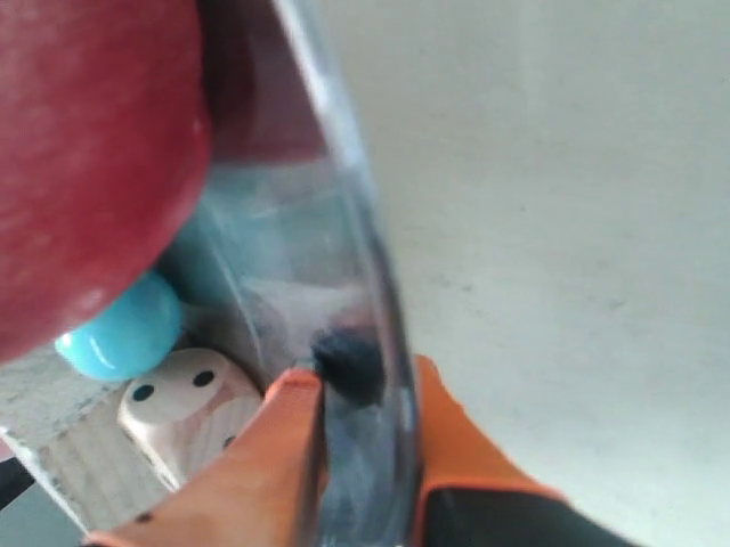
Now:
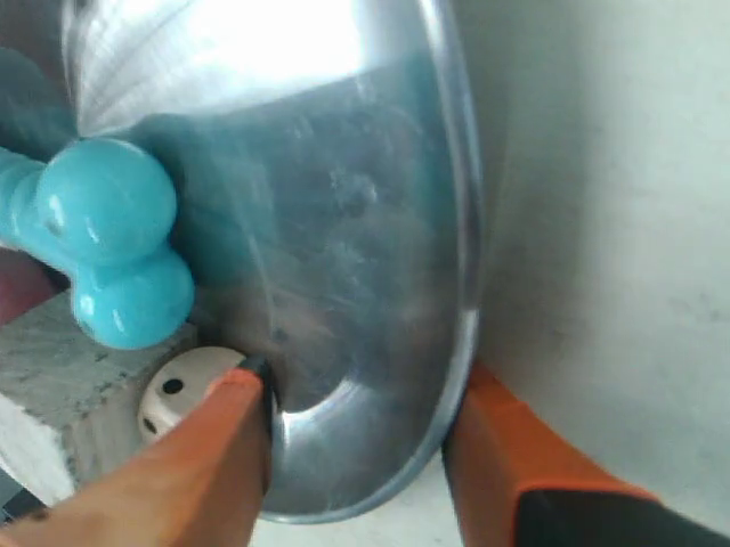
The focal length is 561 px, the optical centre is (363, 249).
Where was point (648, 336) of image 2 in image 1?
[430, 305]
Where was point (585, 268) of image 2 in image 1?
[397, 271]
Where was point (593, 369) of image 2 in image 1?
[415, 328]
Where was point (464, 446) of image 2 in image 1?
on the gripper
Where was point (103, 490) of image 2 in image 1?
on the gripper
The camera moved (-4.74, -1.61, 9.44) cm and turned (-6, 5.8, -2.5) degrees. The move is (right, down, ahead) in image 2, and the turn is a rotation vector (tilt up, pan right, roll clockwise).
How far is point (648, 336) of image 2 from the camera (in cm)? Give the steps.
Match in image 1: (430, 305)
Lens distortion: small
With the camera's turn undone = (430, 305) rotated by (6, -5.8, 2.5) degrees = (371, 247)
Disparity in x = 371 - 648 = -277 px
Pixels from centre = 371 - 363 = 8 px
Depth = (focal length × move right - pixels from centre × move ahead) / disparity = (561 × (-4.74) - 8 × 9.44) / (-277) = (-2659.14 - 75.52) / (-277) = -2734.66 / (-277) = 9.9 cm
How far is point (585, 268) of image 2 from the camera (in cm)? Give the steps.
Match in image 1: (397, 271)
Lens distortion: small
With the camera's turn undone = (397, 271) rotated by (6, -5.8, 2.5) degrees = (340, 212)
Disparity in x = 340 - 585 = -245 px
Pixels from centre = 340 - 363 = -23 px
Depth = (focal length × move right - pixels from centre × move ahead) / disparity = (561 × (-4.74) - (-23) × 9.44) / (-245) = (-2659.14 - (-217.12)) / (-245) = -2442.02 / (-245) = 10.0 cm
